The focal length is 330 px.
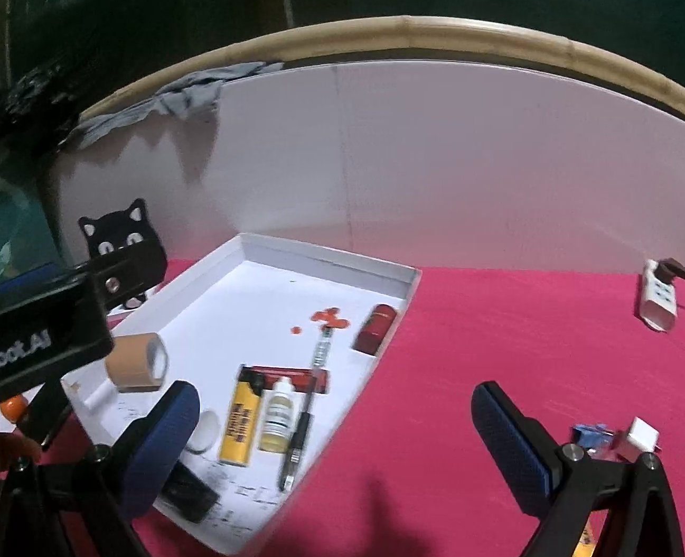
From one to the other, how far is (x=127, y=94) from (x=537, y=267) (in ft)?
2.061

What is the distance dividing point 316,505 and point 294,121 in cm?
36.5

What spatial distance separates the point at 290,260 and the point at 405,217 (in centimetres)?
15.2

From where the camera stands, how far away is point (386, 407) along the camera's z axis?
24.3 cm

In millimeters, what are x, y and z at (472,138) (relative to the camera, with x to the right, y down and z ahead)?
(142, -152, 311)

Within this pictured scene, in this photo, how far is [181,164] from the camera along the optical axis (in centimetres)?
38.1

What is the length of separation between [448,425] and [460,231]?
23.4 centimetres

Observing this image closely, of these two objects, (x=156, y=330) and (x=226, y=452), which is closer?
(x=226, y=452)

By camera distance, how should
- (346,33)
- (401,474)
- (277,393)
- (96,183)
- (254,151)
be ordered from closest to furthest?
(401,474) → (277,393) → (346,33) → (254,151) → (96,183)

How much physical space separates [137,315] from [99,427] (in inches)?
5.19

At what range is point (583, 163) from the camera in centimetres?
29.1

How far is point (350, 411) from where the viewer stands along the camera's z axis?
0.232 metres

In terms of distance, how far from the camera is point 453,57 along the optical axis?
0.296m

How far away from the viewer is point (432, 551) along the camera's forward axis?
143 mm

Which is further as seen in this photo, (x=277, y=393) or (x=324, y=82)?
(x=324, y=82)

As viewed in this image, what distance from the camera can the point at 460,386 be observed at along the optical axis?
9.91 inches

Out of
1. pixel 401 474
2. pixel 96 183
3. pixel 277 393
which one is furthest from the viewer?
pixel 96 183

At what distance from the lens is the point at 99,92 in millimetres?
411

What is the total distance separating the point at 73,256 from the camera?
1.685 ft

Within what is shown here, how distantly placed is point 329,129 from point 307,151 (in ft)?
0.122

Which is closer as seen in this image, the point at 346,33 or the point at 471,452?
the point at 471,452

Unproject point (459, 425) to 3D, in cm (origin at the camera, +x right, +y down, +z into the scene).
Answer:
(9.1, 11.2, 22.0)

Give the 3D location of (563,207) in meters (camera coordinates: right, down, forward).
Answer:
(0.272, -0.088, 0.327)
